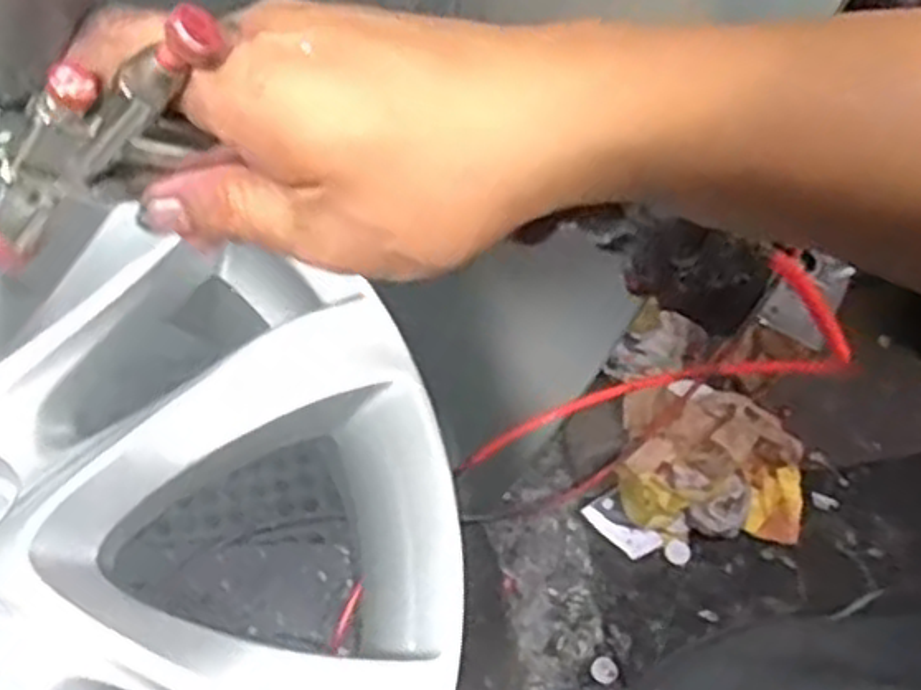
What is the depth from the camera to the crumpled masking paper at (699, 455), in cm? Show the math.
Edges: (616, 472), (800, 472)
True size across the line of sight ≈ 27.6 cm
Size in the image = 800 − 616 = 184 px
Focal length ≈ 1010 px
Depth = focal length × true size ÷ size in the image = 1010 × 27.6 ÷ 184 = 151.5 cm
